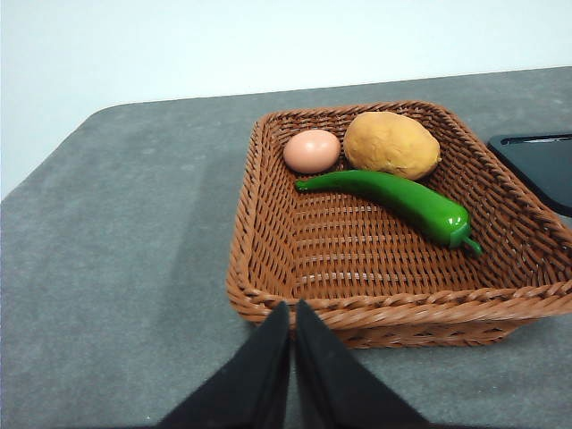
- the smaller pale pink fruit at [313, 151] width, estimated: 2.2 in
- farther from lens, the green pepper or the smaller pale pink fruit at [313, 151]: the smaller pale pink fruit
- real distance the wicker basket at [267, 258] to the orange round fruit at [391, 144]: 6.6 in
